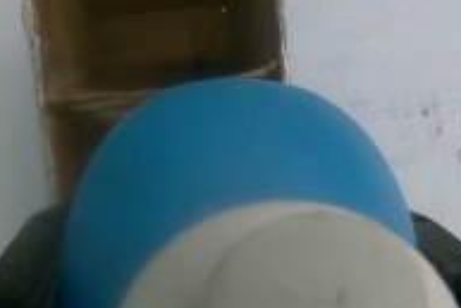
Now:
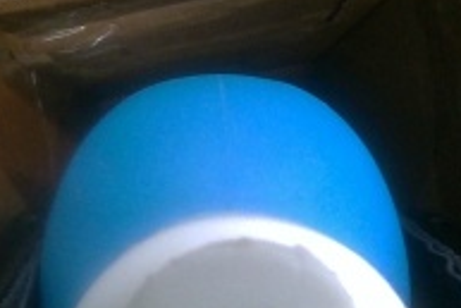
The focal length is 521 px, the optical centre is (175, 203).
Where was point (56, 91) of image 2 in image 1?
[96, 139]
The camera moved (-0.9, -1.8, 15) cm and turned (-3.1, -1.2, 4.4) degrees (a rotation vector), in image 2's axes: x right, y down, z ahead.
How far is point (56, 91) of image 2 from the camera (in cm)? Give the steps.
Match in image 1: (96, 139)
Lens distortion: small
With the camera's turn undone = (96, 139) rotated by (3.1, 1.2, -4.4) degrees = (101, 116)
Disparity in x = 101 - 56 = 45 px
Pixels from centre = 101 - 175 = -74 px
Depth = (focal length * move right - pixels from centre * move ahead) / disparity = (521 * (-0.9) - (-74) * 15) / 45 = (-468.9 - (-1110)) / 45 = 641.1 / 45 = 14.2 cm
